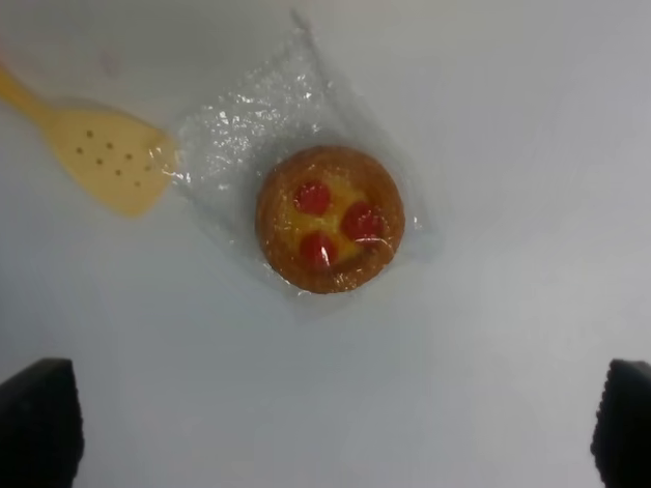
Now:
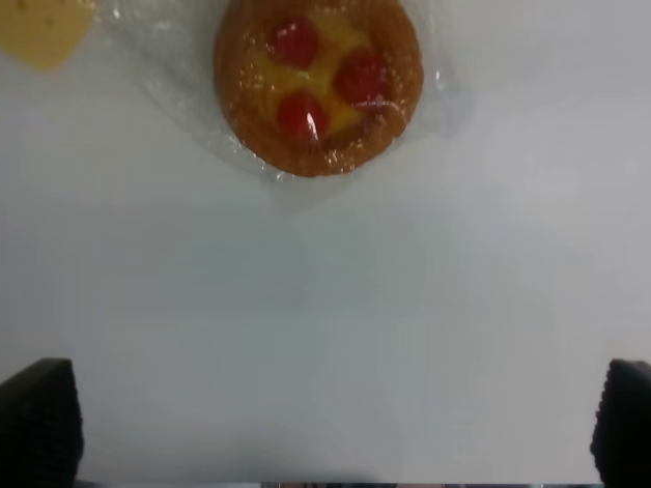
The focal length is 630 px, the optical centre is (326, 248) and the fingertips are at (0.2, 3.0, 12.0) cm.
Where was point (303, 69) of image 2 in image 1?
[319, 216]
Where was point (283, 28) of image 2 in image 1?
[305, 189]
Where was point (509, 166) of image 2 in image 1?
[474, 285]
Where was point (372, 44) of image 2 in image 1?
[368, 199]
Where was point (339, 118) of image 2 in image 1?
[344, 250]
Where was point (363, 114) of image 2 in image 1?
[361, 247]
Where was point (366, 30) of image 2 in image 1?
[363, 190]
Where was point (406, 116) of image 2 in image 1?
[393, 248]
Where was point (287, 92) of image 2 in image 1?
[307, 232]
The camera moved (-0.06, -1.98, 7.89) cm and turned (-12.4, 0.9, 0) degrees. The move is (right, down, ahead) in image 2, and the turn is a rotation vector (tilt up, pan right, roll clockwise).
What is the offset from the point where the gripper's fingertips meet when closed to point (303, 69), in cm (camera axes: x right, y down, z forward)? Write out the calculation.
Match in image 1: (319, 216)
Lens distortion: small
Without the rotation = (319, 216) rotated by (12.4, -0.9, 0) degrees = (309, 76)
Shift in y = 76 − 69 = 7 px, too small to triangulate
Depth ≈ 21.3 cm
Right of the camera = (x − centre x) × depth / focal length = (303 − 326) × 21.3 / 630 = -0.8 cm
Down from the camera = (y − centre y) × depth / focal length = (69 − 248) × 21.3 / 630 = -6.1 cm
Offset = (right, down, depth) − fingertips = (-0.8, -6.1, 21.3) − (0.2, 3.0, 12.0) = (-1.0, -9.1, 9.3) cm
Would the fingertips close on that exact spot? no
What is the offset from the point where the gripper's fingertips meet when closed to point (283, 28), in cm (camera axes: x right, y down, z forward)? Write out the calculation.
Match in image 1: (305, 189)
Lens distortion: small, but the shift is too small to rely on once the turn is undone
Depth ≈ 20.9 cm
Right of the camera = (x − centre x) × depth / focal length = (283 − 326) × 20.9 / 630 = -1.4 cm
Down from the camera = (y − centre y) × depth / focal length = (28 − 248) × 20.9 / 630 = -7.3 cm
Offset = (right, down, depth) − fingertips = (-1.4, -7.3, 20.9) − (0.2, 3.0, 12.0) = (-1.6, -10.3, 8.9) cm
Would the fingertips close on that exact spot? no
